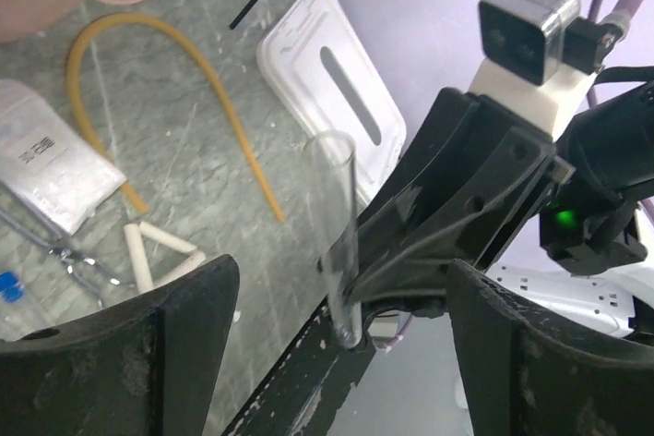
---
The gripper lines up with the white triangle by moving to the left.
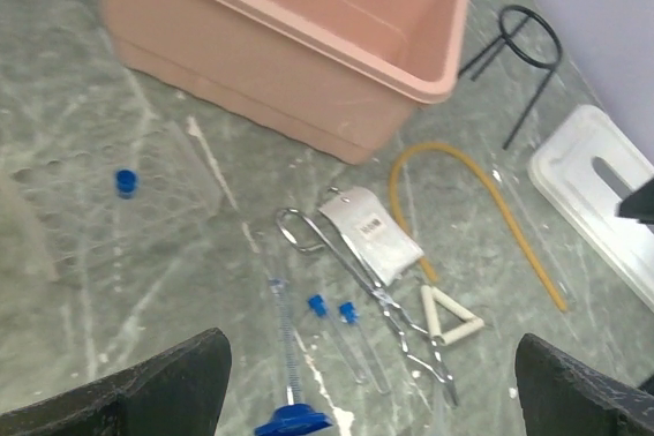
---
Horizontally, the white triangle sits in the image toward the right.
